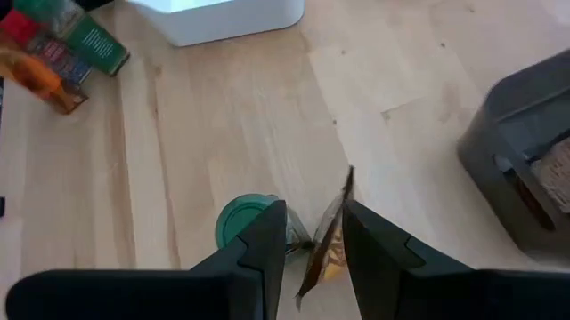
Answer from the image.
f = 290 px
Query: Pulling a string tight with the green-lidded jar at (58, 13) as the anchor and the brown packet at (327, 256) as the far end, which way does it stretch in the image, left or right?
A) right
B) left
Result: A
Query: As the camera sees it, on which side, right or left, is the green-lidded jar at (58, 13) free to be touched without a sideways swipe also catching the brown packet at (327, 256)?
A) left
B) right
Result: A
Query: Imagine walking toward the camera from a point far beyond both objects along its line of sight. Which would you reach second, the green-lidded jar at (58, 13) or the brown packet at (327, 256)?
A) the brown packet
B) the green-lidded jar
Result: A
